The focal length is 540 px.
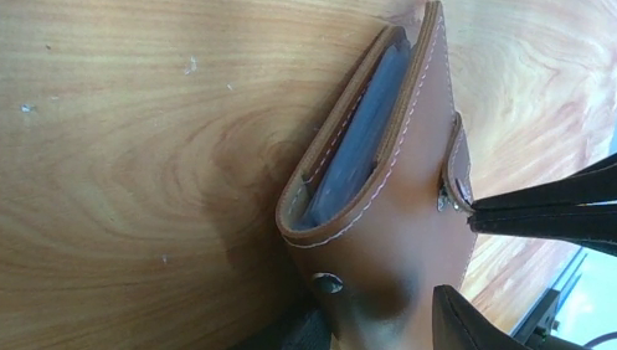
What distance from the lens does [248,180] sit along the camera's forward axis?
11.6 cm

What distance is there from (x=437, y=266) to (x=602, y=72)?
1.133 ft

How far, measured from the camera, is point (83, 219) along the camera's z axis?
88 mm

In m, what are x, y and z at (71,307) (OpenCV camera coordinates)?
(-0.038, 0.021, 0.089)

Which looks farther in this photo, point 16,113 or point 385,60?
point 385,60

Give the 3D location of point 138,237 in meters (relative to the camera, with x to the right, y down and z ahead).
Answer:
(-0.029, 0.011, 0.097)

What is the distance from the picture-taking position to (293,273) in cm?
13.6

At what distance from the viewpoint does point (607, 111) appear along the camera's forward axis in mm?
496

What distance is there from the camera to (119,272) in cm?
9.5

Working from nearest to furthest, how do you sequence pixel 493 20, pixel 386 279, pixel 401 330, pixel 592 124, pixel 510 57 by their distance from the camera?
pixel 386 279 < pixel 401 330 < pixel 493 20 < pixel 510 57 < pixel 592 124

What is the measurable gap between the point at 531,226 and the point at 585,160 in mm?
374

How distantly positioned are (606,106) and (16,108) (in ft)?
1.695

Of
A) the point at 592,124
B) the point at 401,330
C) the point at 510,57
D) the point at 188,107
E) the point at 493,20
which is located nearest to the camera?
the point at 188,107

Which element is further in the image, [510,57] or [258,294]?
[510,57]

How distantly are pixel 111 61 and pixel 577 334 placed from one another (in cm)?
75.7

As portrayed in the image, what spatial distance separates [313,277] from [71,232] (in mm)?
46

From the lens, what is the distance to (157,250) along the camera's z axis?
0.330ft

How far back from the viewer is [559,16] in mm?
277

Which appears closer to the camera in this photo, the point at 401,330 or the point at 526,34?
the point at 401,330

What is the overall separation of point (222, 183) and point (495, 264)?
0.226 meters

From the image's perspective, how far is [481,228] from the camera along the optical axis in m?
0.149

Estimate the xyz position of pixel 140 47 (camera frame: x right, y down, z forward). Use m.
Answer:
(-0.026, -0.019, 0.090)

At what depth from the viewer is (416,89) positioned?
0.119m
